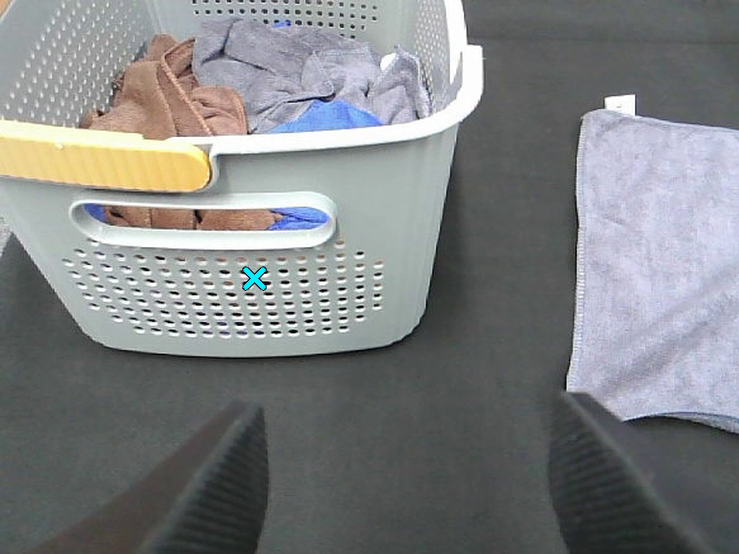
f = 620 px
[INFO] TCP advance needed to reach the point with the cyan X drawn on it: 0.209 m
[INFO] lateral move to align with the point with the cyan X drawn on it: Left by 0.076 m
